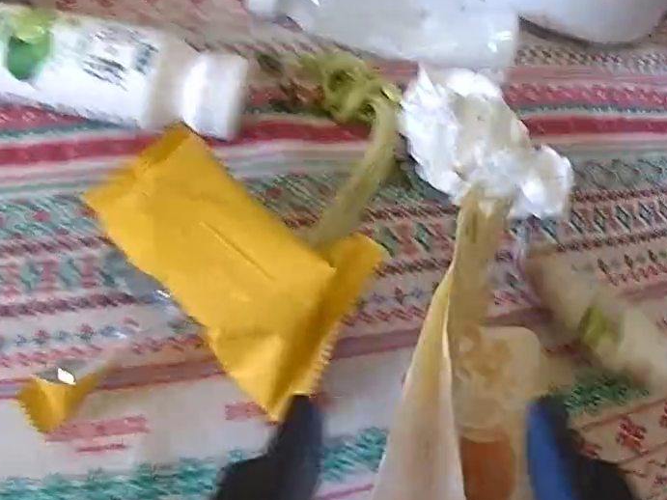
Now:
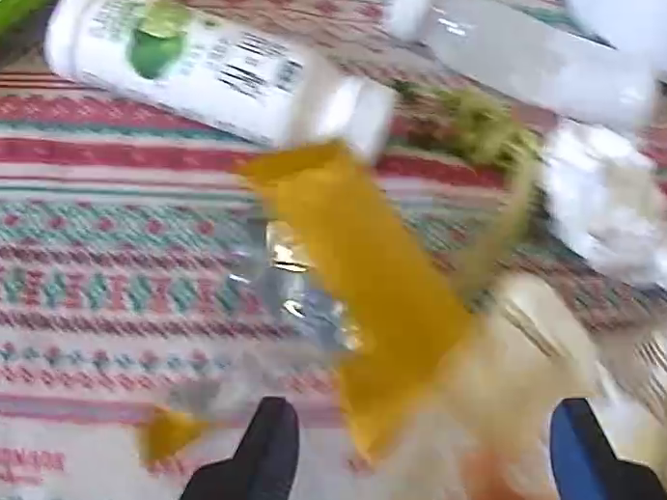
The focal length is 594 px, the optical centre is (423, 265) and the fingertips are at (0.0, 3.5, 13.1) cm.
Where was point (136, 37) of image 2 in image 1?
[10, 44]
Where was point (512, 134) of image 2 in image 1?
[373, 88]
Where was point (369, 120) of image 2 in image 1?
[222, 93]
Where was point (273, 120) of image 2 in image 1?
[136, 102]
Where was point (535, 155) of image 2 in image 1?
[396, 105]
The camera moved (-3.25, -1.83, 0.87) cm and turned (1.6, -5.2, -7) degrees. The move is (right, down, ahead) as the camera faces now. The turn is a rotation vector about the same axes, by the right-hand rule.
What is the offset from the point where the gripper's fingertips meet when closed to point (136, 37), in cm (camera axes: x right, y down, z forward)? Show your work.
Match in image 1: (10, 44)
Lens distortion: too large to triangulate
Depth: about 21.5 cm
Right of the camera: about -12.0 cm
Down from the camera: about -9.6 cm
From the fingertips = (right, down, depth) - fingertips = (-12.0, -9.6, 21.5) - (0.0, 3.5, 13.1) = (-12.0, -13.1, 8.4) cm
If I closed now, would that point be between the fingertips? no
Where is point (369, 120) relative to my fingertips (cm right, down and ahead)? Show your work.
Match in image 1: (222, 93)
Lens distortion: too large to triangulate
Depth: about 24.0 cm
Right of the camera: about -2.3 cm
Down from the camera: about -6.0 cm
From the fingertips = (right, down, depth) - fingertips = (-2.3, -6.0, 24.0) - (0.0, 3.5, 13.1) = (-2.3, -9.5, 10.9) cm
If I closed now, would that point be between the fingertips? no
